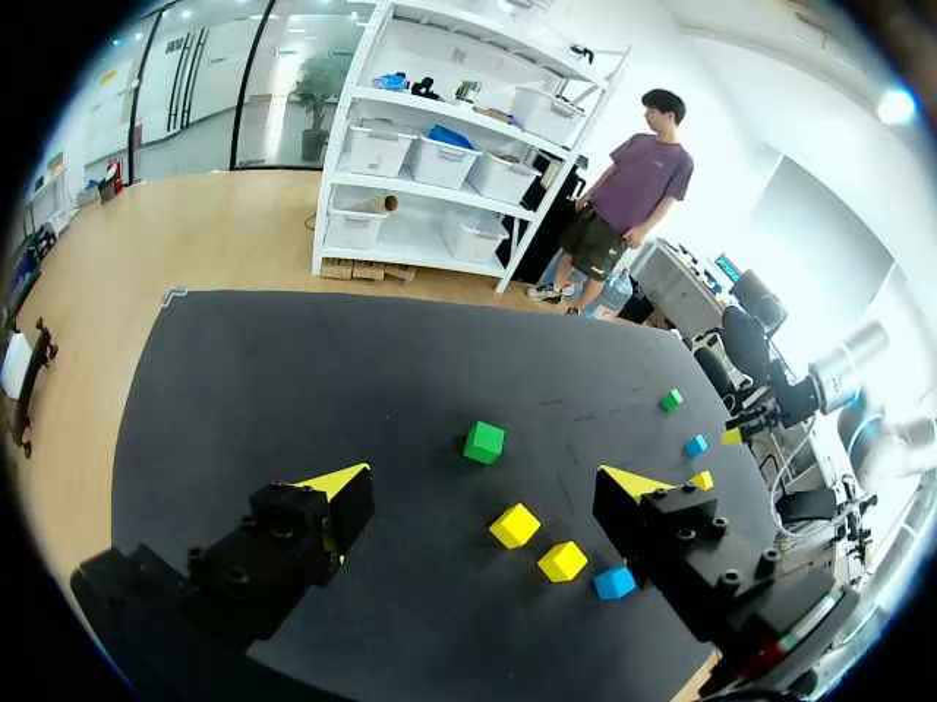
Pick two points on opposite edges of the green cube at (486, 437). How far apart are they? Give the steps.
True size ≈ 3.9 cm
Endpoints: (479, 461), (491, 425)
Size in pixels = √((491 - 479)² + (461 - 425)²) = 38 px
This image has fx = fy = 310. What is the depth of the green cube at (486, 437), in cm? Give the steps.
Distance from the camera = focal length · true size / size in pixels = 310 · 3.9 / 38 = 31.8 cm
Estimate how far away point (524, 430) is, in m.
0.357
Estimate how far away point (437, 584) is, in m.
0.208
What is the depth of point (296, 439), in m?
0.240
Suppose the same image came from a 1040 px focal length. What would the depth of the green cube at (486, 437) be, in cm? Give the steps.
Distance from the camera = focal length · true size / size in pixels = 1040 · 3.9 / 38 = 106.7 cm
